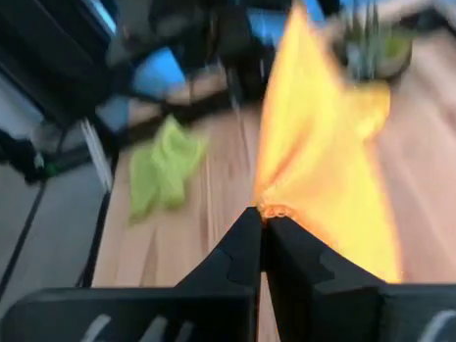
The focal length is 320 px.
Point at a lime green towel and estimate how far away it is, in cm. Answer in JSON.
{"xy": [164, 160], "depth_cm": 58.3}
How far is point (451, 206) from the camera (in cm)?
40.2
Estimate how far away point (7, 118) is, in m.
2.77
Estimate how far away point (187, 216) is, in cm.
56.0
